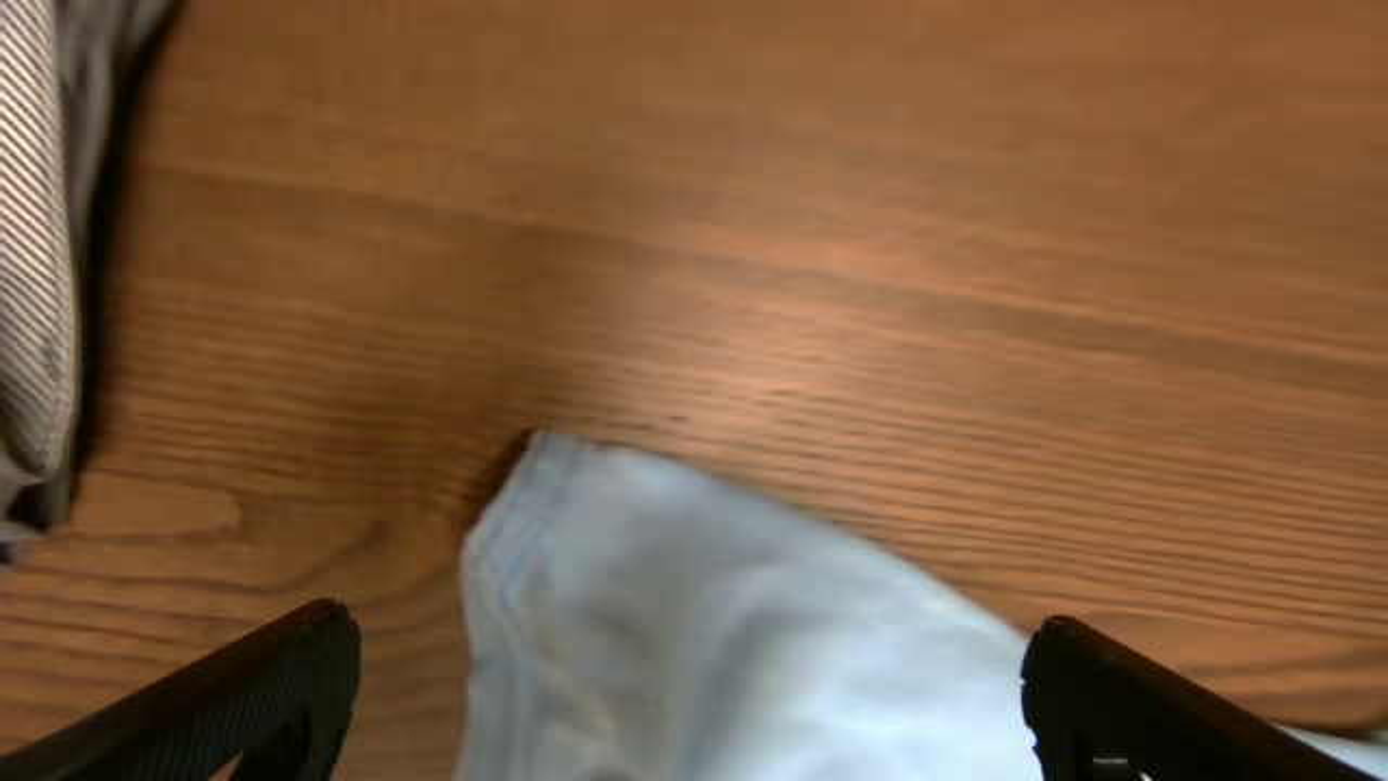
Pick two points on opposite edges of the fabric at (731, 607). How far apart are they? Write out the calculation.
True size ≈ 15.9 cm
Opposite edges: (467, 607), (981, 607)
Size in pixels = 981 - 467 = 514 px
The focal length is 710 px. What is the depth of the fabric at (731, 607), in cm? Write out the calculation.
Distance from the camera = focal length · true size / size in pixels = 710 · 15.9 / 514 = 22.0 cm
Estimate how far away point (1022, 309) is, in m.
0.227
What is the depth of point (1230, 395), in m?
0.236
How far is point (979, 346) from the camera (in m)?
0.225
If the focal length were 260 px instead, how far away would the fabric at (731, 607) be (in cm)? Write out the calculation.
Distance from the camera = focal length · true size / size in pixels = 260 · 15.9 / 514 = 8.0 cm
